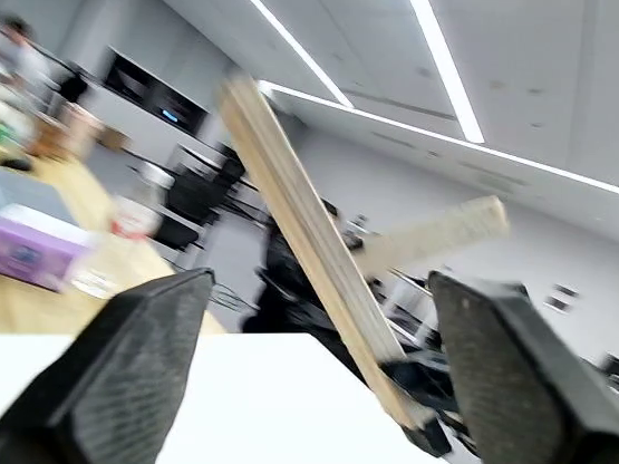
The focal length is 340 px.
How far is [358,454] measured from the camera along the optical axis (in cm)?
48.0

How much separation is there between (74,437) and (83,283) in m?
0.590

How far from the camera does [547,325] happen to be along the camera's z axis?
0.199ft

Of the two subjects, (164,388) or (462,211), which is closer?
(164,388)

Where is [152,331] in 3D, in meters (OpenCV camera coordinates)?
(-0.029, 0.018, 0.062)

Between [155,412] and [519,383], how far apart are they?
0.064 m

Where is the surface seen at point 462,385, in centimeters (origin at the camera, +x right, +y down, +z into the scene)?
(3.3, 3.3, 7.2)

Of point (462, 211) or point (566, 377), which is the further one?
point (462, 211)

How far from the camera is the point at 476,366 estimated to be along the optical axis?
0.066 metres

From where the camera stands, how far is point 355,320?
18.6cm

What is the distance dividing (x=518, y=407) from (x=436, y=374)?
0.124m

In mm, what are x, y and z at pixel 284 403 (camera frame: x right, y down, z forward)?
(-37, 260, 502)

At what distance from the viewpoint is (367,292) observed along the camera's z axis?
184mm

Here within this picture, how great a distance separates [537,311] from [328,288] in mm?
125

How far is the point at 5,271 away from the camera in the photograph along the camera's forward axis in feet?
1.566

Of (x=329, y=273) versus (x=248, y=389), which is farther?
(x=248, y=389)

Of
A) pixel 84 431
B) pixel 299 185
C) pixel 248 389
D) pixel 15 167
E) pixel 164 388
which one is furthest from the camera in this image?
pixel 15 167

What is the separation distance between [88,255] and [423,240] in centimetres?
51.9

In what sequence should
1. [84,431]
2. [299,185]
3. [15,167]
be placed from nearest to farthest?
[84,431]
[299,185]
[15,167]

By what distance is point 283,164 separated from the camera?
17.1cm

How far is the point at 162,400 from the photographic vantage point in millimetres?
64

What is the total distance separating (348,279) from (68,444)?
14.9 centimetres

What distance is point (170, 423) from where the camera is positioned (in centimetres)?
6.9
